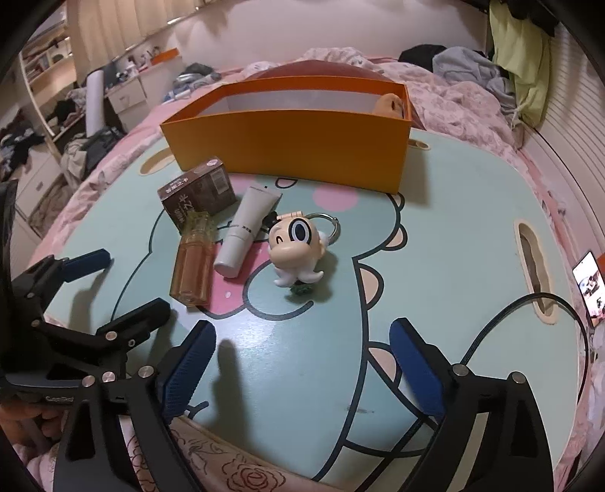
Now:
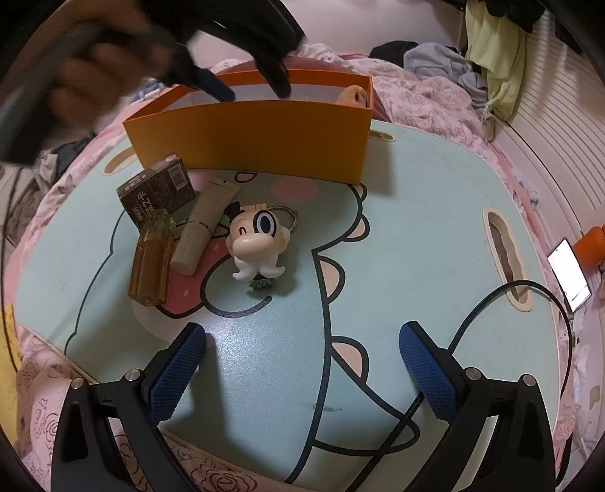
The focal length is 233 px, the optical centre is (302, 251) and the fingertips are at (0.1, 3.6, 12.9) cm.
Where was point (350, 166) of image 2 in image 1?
[389, 176]
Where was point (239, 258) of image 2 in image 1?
[276, 265]
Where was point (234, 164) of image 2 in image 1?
[274, 170]
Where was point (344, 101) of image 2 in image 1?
[381, 110]
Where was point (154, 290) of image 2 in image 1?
[195, 290]
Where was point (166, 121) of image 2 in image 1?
[204, 126]
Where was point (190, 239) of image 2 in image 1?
[232, 243]
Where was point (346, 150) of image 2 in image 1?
[385, 161]
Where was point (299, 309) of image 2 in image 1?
[339, 314]
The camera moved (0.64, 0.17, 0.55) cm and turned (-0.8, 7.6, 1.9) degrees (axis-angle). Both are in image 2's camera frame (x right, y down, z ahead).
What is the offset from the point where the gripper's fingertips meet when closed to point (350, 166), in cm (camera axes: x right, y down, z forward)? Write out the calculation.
In image 1: (389, 176)
Lens distortion: small
Without the rotation = (389, 176) rotated by (0.8, -7.6, -1.9) degrees = (353, 173)
Shift in y = 173 - 166 = 7 px, too small to triangulate
Depth by eye ≈ 16.6 cm
Right of the camera ≈ 3.6 cm
Down from the camera ≈ -6.4 cm
From the fingertips = (right, down, depth) - fingertips = (3.6, -6.4, 16.6) - (0.1, 3.6, 12.9) = (3.5, -10.0, 3.7) cm
Between the fingers? no
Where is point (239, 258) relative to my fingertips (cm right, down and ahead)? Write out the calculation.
In image 1: (276, 265)
Lens distortion: small
Without the rotation = (276, 265) rotated by (0.8, -7.6, -1.9) degrees = (245, 263)
Shift in x = 245 - 239 = 6 px, too small to triangulate
Depth by eye ≈ 11.2 cm
Right of the camera = (x - centre x) × depth / focal length = (239 - 302) × 11.2 / 233 = -3.0 cm
Down from the camera = (y - centre y) × depth / focal length = (258 - 251) × 11.2 / 233 = 0.3 cm
From the fingertips = (right, down, depth) - fingertips = (-3.0, 0.3, 11.2) - (0.1, 3.6, 12.9) = (-3.1, -3.3, -1.7) cm
Between the fingers? no
